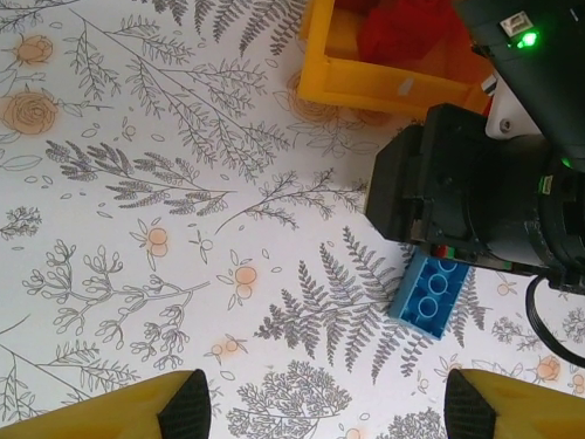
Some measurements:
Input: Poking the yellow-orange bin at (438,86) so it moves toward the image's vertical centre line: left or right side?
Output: Right.
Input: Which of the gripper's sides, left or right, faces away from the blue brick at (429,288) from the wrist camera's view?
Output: Left.
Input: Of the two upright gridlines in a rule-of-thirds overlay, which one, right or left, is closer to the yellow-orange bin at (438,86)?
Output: Right.
